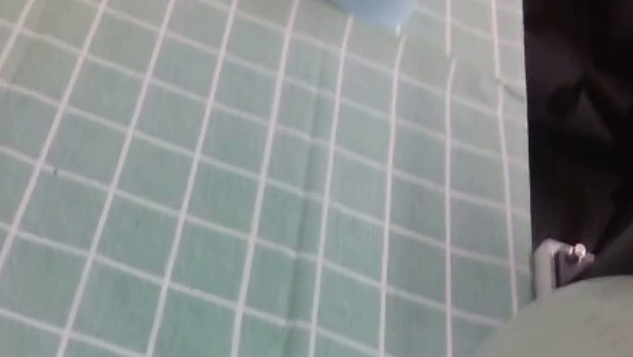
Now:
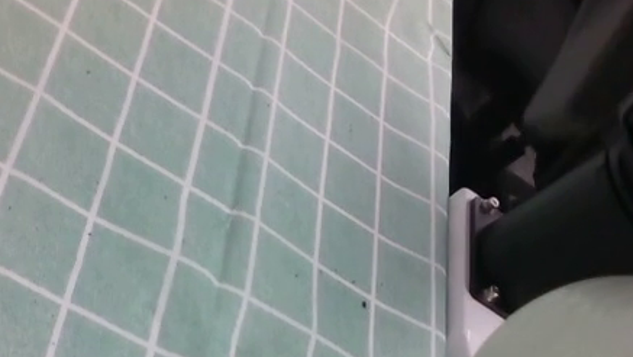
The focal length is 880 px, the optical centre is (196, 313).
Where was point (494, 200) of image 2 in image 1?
[581, 248]
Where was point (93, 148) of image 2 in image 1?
[145, 294]
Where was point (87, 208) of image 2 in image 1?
[143, 352]
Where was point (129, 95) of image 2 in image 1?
[178, 234]
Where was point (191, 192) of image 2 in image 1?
[245, 313]
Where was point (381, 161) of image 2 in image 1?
[450, 233]
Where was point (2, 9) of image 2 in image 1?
[54, 188]
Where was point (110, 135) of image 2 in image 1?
[162, 278]
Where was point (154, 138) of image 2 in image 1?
[204, 270]
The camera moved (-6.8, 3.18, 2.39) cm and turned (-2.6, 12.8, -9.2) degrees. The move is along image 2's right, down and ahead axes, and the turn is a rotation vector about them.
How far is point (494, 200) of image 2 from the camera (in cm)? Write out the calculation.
Same point in image 1: (581, 248)
Lens distortion: small
With the camera's turn undone = (581, 248) rotated by (2.6, -12.8, 9.2) degrees = (374, 257)
Shift in x = 374 - 494 = -120 px
Pixels from centre = 374 - 196 = 178 px
Depth = (focal length * move right - pixels from centre * move ahead) / shift = (880 * (-6.8) - 178 * 2.39) / (-120) = (-5984 - 425.42) / (-120) = -6409.42 / (-120) = 53.4 cm
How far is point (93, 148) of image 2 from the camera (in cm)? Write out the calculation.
Same point in image 1: (145, 294)
Lens distortion: small
With the camera's turn undone = (145, 294) rotated by (2.6, -12.8, 9.2) degrees = (-51, 228)
Shift in x = -51 - 93 = -144 px
Pixels from centre = -51 - 196 = -247 px
Depth = (focal length * move right - pixels from centre * move ahead) / shift = (880 * (-6.8) - (-247) * 2.39) / (-144) = (-5984 - (-590.33)) / (-144) = -5393.67 / (-144) = 37.5 cm
